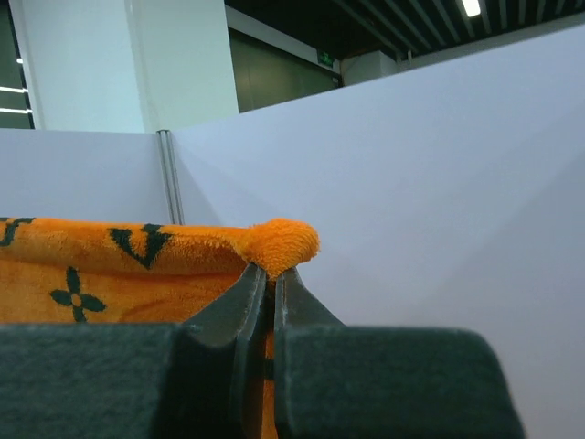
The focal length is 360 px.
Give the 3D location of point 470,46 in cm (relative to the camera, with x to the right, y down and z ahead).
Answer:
(218.1, -206.7, 425.2)

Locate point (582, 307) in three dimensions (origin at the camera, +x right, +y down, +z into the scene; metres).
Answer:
(0.521, 0.161, 0.626)

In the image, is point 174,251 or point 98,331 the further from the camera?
point 174,251

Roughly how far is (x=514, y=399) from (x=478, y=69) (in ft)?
2.144

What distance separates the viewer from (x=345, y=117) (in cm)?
80.6

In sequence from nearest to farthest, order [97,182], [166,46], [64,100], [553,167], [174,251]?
[174,251] < [553,167] < [97,182] < [166,46] < [64,100]

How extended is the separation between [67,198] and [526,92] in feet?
3.439

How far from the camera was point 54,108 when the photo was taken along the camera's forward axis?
1.988m

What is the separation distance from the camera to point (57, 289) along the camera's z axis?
0.205 metres

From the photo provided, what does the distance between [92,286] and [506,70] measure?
72.5 cm

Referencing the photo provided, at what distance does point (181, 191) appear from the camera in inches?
44.31

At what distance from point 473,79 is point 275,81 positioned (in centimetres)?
306.6

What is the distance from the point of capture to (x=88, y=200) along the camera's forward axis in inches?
37.43

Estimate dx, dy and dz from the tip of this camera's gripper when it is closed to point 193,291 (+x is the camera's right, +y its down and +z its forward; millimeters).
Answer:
(-41, 17, 26)

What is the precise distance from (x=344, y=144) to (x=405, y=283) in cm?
34.5

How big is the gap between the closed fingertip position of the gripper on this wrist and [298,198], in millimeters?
760

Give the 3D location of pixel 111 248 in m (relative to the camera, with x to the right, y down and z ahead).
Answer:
(-0.089, 0.015, 0.176)

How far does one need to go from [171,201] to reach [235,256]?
104.6 cm

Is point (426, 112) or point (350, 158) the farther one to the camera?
point (350, 158)

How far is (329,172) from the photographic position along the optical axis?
84.9 centimetres

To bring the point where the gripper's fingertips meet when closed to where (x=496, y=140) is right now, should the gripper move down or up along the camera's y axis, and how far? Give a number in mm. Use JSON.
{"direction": "up", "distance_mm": 163}

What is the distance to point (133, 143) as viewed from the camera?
1061 mm

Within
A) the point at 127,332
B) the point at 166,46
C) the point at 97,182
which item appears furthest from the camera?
the point at 166,46

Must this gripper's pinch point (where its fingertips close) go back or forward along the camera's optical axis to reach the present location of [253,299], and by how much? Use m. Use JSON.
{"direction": "back", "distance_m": 0.053}

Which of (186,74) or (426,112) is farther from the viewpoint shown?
(186,74)

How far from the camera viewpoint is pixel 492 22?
3780 mm

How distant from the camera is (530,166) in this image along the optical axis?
25.16 inches
